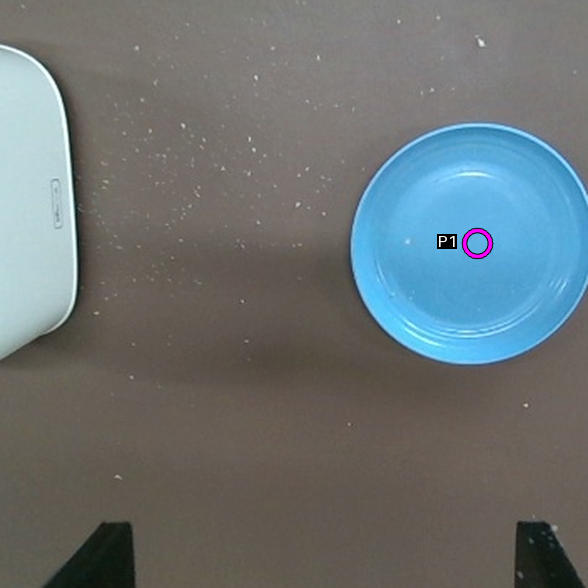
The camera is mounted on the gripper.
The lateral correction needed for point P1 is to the right.
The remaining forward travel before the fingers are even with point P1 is 38 cm.
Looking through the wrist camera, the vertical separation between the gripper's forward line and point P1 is 7 cm up.
